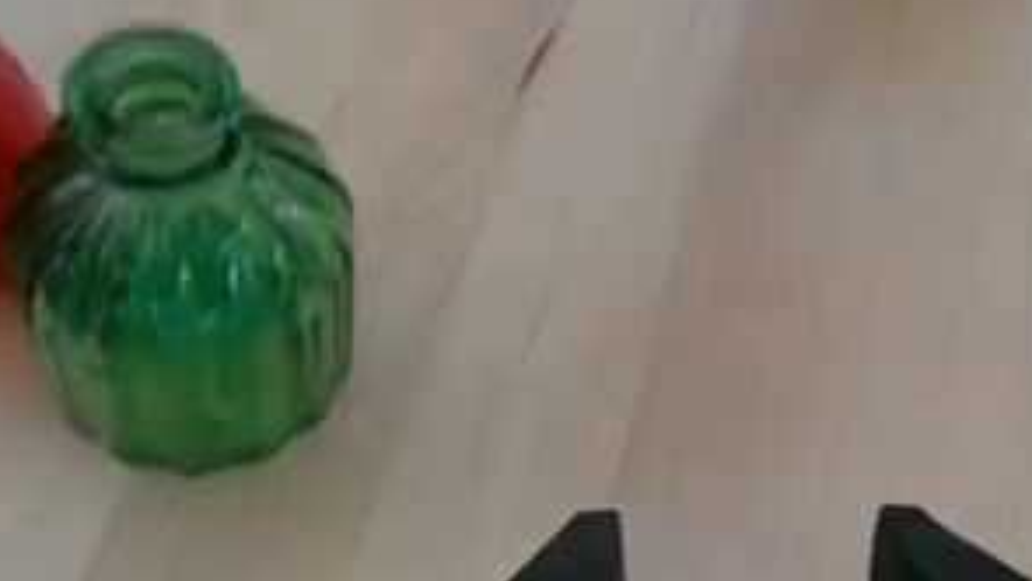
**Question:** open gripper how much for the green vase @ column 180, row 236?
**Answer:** 0.059 metres

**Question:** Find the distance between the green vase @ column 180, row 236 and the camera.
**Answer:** 0.194 metres

